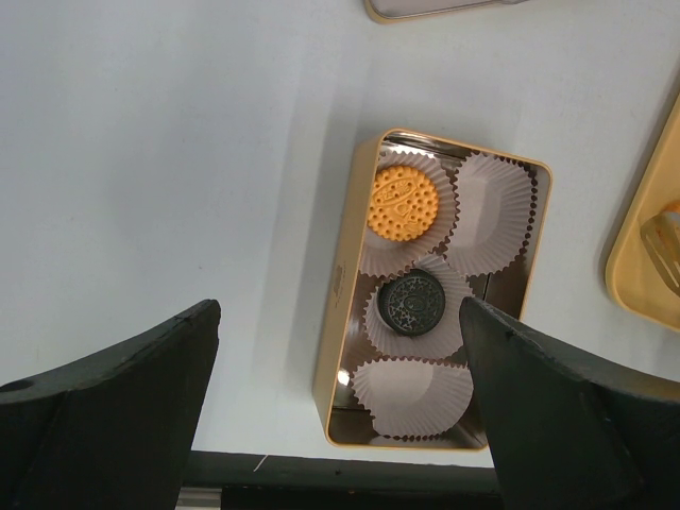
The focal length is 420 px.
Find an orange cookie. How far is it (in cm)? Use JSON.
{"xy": [405, 199], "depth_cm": 26.0}
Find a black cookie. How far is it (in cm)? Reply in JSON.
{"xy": [411, 302], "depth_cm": 28.0}
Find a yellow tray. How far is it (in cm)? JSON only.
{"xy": [635, 286], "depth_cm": 33.7}
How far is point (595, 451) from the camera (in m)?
0.071
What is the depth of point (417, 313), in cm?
28.3
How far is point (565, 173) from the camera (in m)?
0.311
